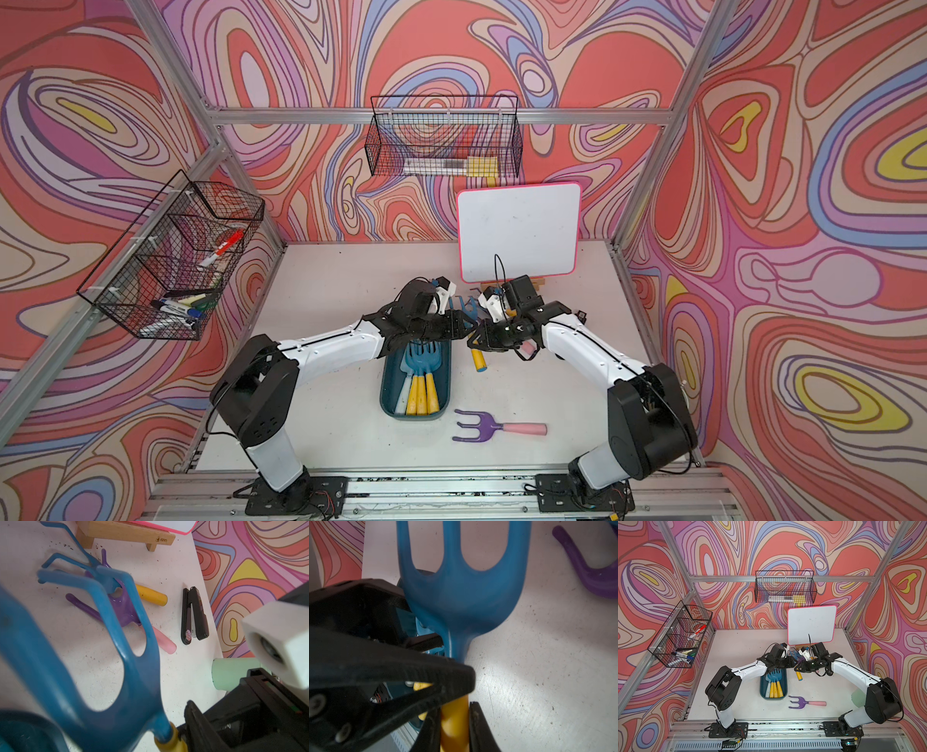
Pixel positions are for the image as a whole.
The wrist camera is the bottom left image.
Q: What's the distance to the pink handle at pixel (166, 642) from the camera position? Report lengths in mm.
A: ~269 mm
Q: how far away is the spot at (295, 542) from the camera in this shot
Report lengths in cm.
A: ~36.6 cm
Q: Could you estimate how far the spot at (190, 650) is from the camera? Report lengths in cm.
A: ~36.8 cm
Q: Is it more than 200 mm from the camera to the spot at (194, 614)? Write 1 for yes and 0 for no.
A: 1
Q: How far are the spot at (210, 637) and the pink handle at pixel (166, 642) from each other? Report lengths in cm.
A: ~27.2 cm
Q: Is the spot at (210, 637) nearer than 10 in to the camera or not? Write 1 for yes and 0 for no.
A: 0
